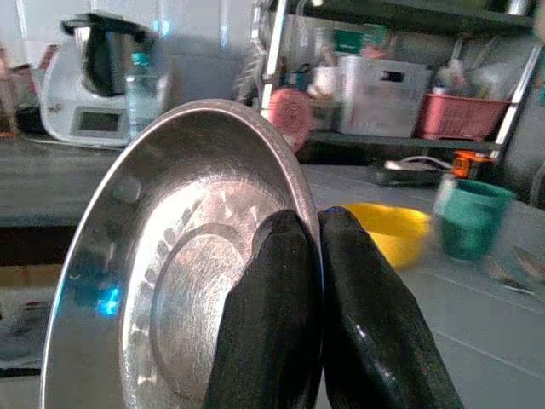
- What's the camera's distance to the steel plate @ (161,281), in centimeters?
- 18 centimeters.
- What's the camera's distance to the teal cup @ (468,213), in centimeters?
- 42 centimeters.
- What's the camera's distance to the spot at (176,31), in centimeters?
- 107 centimeters.
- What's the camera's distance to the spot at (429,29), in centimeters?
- 113 centimeters.
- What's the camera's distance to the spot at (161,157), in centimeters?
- 17 centimeters.
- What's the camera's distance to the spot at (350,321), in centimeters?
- 6 centimeters.
